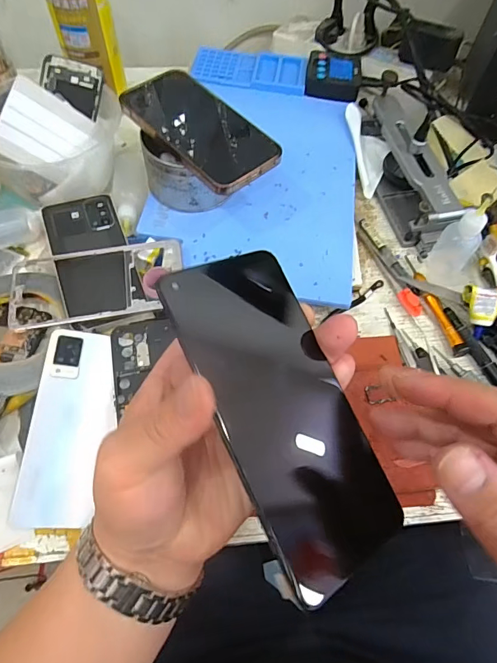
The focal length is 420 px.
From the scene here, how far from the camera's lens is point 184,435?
180 millimetres

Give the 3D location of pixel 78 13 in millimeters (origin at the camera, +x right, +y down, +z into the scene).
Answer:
(-181, -337, 450)

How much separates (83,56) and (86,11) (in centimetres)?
4.8

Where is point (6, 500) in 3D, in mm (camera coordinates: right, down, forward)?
(-181, 127, 318)

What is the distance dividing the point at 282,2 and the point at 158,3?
19.6 cm

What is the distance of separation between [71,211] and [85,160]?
0.053 metres

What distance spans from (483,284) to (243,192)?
0.273 m

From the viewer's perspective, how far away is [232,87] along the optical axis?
1.799 feet

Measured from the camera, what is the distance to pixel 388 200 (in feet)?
1.651

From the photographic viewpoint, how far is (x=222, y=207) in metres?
0.452

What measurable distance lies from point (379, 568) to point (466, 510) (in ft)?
1.131

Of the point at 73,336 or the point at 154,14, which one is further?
the point at 154,14

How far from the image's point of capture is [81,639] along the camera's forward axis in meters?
0.215

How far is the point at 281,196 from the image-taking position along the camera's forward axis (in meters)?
0.463

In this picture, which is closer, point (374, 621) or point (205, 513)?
point (205, 513)

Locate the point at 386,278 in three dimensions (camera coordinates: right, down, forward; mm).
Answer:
(144, -55, 444)

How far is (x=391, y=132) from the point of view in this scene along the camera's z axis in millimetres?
493

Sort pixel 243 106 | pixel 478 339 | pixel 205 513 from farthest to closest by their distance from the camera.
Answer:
pixel 243 106 → pixel 478 339 → pixel 205 513

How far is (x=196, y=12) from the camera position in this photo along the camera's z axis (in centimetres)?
66.9

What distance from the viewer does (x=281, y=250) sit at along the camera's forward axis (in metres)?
0.428

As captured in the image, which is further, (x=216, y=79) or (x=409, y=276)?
(x=216, y=79)

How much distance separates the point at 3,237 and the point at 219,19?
1.649 feet

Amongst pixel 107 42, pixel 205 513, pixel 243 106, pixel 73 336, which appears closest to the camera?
pixel 205 513
